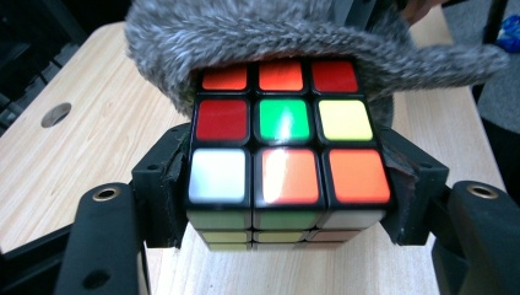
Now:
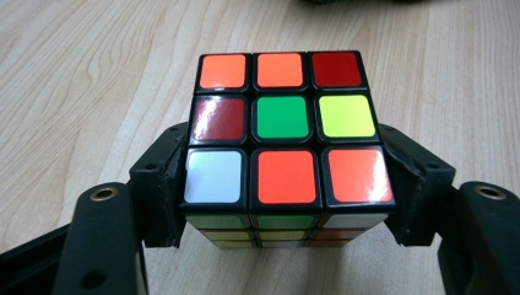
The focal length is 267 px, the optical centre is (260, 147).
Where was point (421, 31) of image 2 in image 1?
hidden
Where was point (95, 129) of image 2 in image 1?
out of view
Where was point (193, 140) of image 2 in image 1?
moved
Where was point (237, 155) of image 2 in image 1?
moved
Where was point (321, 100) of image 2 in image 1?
moved
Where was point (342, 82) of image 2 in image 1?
moved
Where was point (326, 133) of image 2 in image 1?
moved
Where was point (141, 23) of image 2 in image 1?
hidden
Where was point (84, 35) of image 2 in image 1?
hidden
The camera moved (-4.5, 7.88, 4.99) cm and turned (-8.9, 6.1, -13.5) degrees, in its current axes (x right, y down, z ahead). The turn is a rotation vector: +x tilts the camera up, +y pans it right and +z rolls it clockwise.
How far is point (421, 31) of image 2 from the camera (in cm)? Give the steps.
In image 1: hidden, so can't triangulate
Depth by eye ~ 17.5 cm
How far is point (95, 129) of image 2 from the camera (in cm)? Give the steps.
In image 1: out of view, so can't triangulate
Depth by eye ~ 14.9 cm
